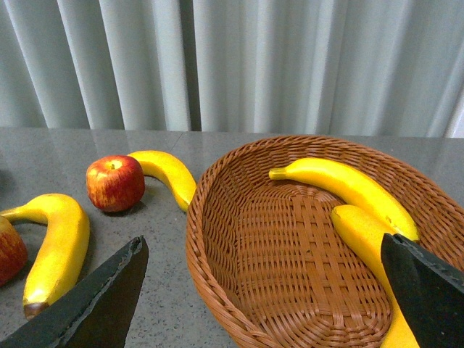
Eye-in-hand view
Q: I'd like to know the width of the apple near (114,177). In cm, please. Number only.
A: 6.7
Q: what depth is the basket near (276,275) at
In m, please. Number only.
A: 0.275
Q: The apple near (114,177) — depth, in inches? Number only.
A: 13.8
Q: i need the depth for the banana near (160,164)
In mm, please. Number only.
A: 421
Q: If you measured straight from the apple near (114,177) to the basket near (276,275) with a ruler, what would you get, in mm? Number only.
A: 221
